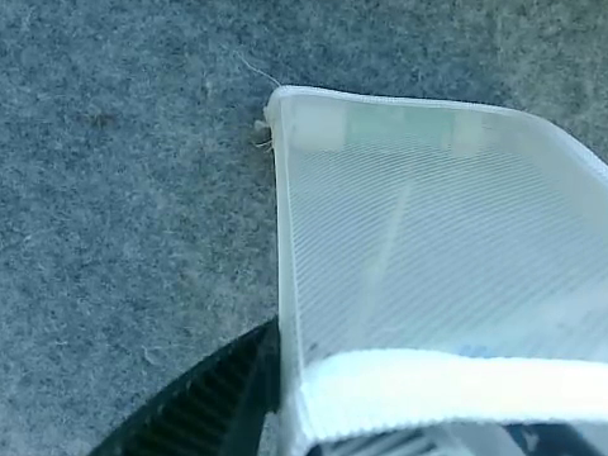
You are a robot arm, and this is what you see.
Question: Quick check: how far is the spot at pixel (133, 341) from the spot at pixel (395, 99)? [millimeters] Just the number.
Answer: 168

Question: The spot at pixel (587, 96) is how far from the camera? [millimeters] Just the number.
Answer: 284

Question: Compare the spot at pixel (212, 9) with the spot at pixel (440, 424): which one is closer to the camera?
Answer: spot at pixel (440, 424)

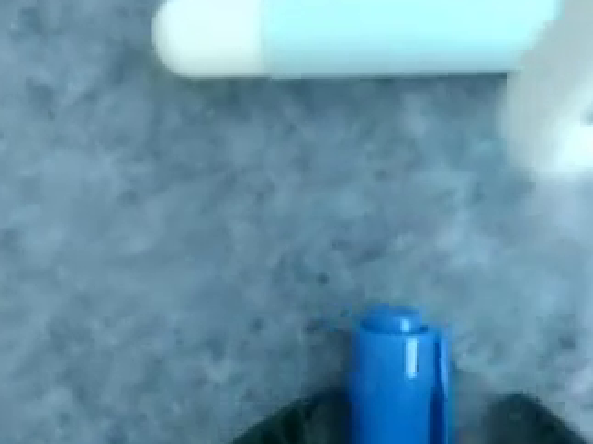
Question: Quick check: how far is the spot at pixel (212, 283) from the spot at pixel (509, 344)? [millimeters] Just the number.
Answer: 45

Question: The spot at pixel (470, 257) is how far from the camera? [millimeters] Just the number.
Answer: 119

